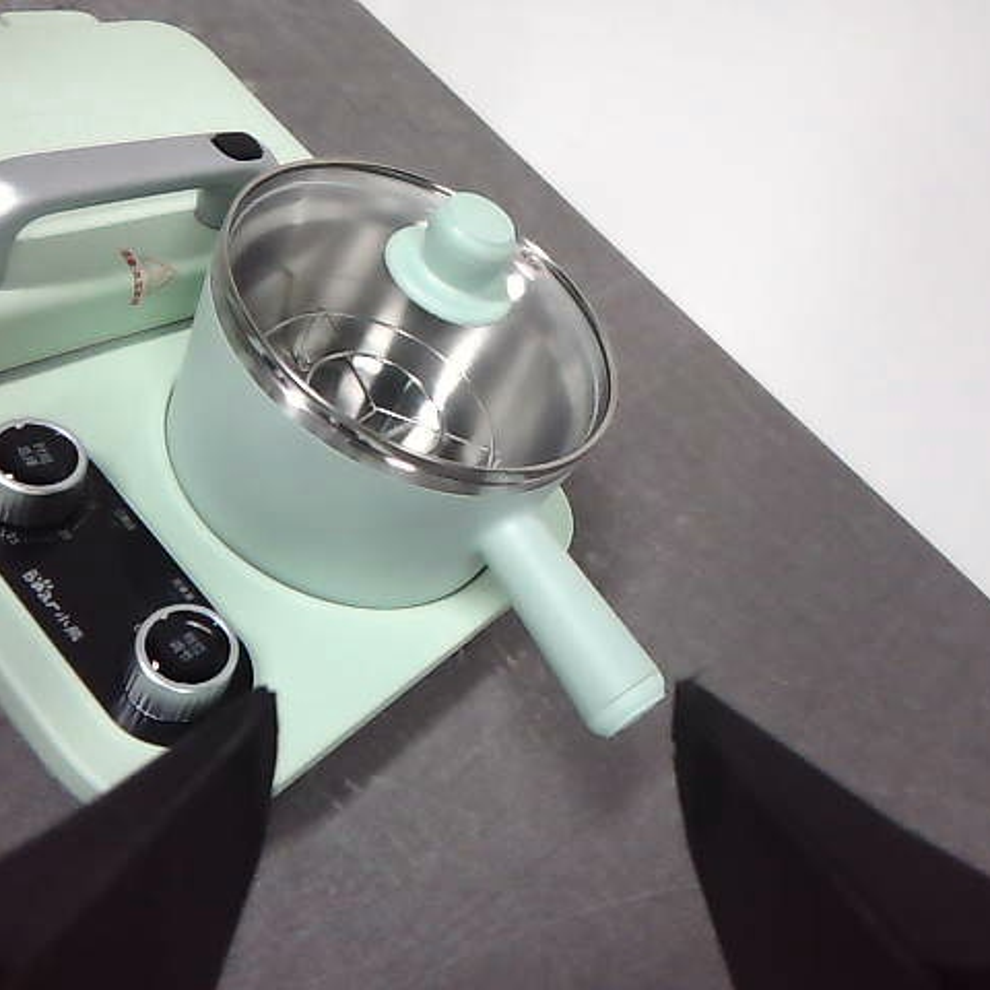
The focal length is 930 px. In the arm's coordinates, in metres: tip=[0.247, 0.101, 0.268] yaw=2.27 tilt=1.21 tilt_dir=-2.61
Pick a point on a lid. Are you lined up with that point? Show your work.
Lid: pixel (386, 308)
Going straight down, the gripper lands: below the picture
Offset right in the picture ≈ 0.009 m
Offset up in the picture ≈ 0.264 m
Picture right, in the arm's axes = (cos(yaw), sin(yaw)) = (cos(2.27), sin(2.27)) = (-0.644, 0.765)
Picture up, in the arm's axes = (-sin(yaw), cos(yaw)) = (-0.765, -0.644)
Move = offset right * picture right + offset up * picture up = 0.009 * (-0.644, 0.765) + 0.264 * (-0.765, -0.644) = (-0.208, -0.163) m
New position = tip + move = (0.247, 0.101) + (-0.208, -0.163) = (0.039, -0.062) m
Length of the move = sqrt((-0.208)^2 + (-0.163)^2) = 0.264 m
Lined up (within 0.02 m)? 0.264 >= 0.02, so no
